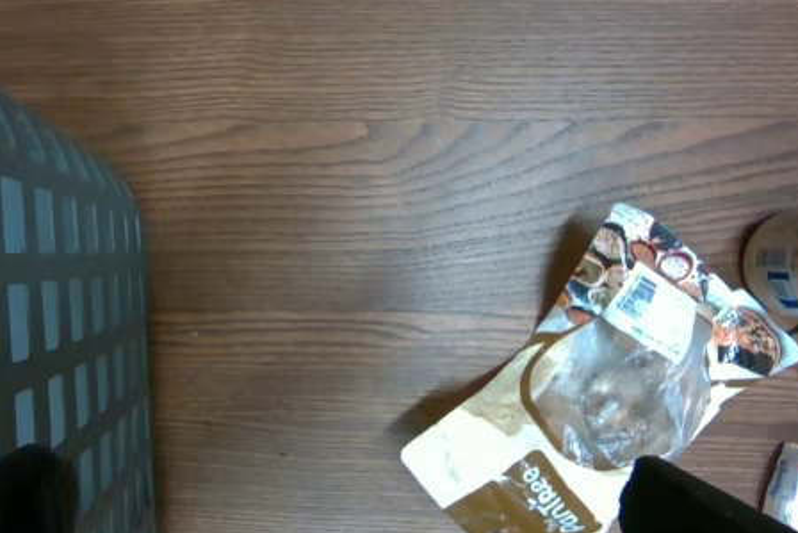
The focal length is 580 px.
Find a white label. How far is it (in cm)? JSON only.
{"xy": [651, 311], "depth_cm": 32.1}
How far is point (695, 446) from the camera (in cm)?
37.1
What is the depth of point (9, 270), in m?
0.182
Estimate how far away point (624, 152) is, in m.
0.365
